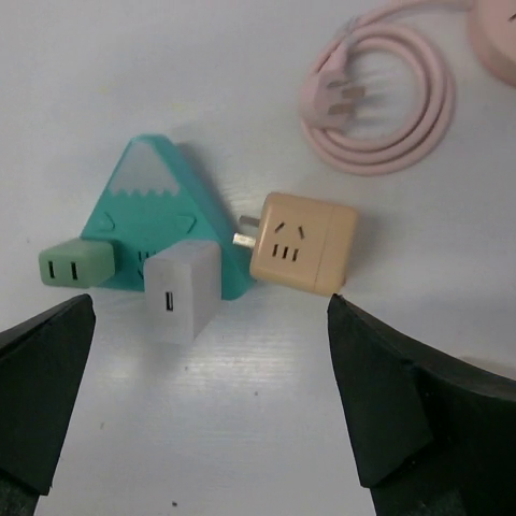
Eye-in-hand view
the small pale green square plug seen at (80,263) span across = 5.0 centimetres.
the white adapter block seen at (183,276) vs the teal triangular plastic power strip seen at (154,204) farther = The teal triangular plastic power strip.
